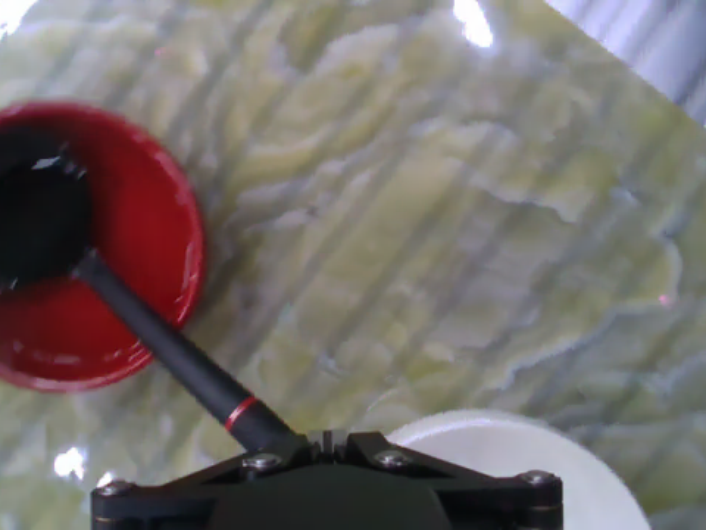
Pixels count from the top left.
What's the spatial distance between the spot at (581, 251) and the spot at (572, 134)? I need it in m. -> about 0.071 m
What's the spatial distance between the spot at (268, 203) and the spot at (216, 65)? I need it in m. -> about 0.089 m
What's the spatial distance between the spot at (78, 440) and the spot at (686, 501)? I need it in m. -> about 0.377 m
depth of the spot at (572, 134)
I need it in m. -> about 0.406 m
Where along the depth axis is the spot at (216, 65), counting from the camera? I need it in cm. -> about 40.3 cm
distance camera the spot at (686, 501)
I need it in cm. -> about 41.5 cm
